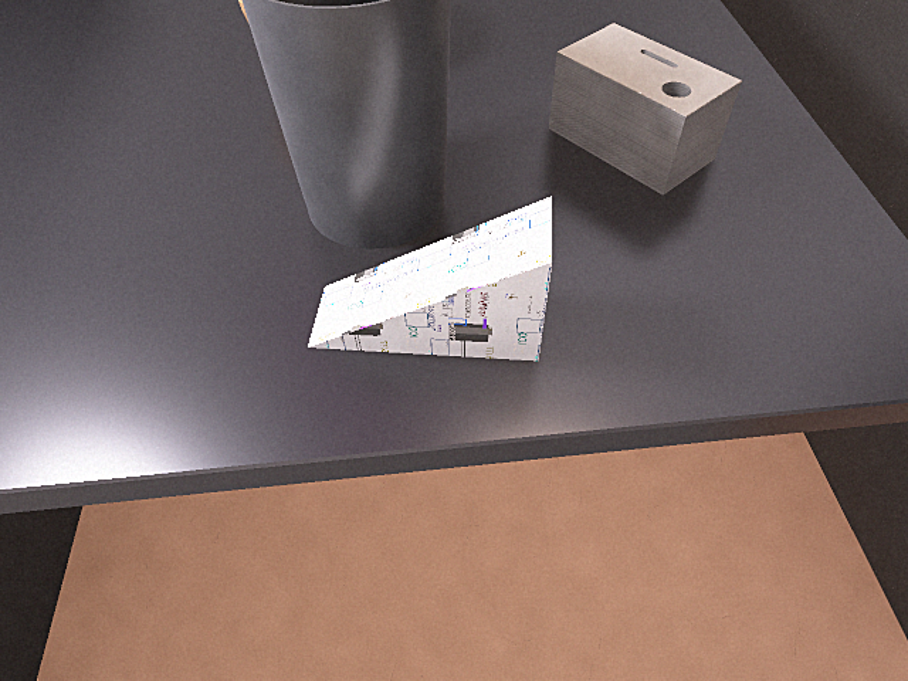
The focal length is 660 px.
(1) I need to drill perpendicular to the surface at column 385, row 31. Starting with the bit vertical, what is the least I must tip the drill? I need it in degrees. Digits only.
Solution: 88
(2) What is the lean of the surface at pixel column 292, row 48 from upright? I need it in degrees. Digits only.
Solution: 2
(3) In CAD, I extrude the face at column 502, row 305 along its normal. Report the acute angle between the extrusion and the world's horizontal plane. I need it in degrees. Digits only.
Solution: 0
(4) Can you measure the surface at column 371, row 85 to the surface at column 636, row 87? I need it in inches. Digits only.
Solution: 9.3
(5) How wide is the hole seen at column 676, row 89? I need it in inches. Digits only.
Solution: 0.9
